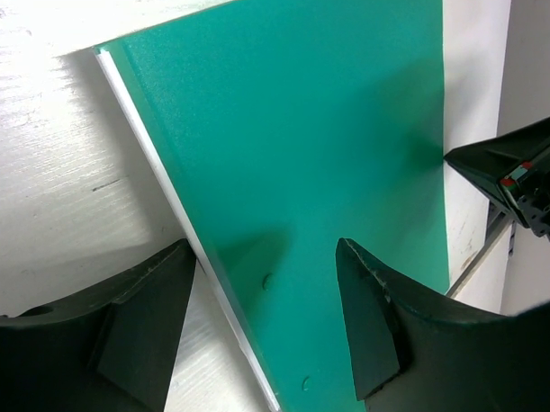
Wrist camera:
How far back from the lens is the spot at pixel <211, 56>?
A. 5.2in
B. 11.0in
A. 5.2in

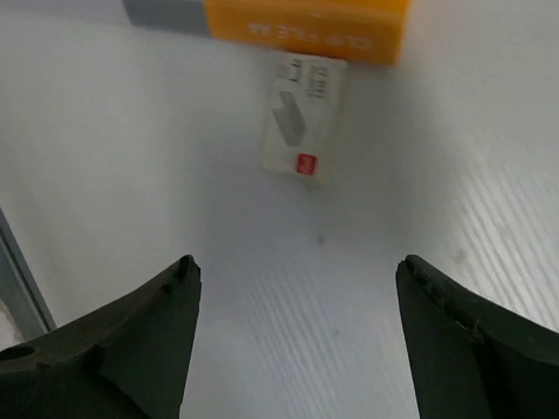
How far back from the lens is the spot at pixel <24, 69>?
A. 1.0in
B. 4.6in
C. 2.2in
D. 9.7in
D. 9.7in

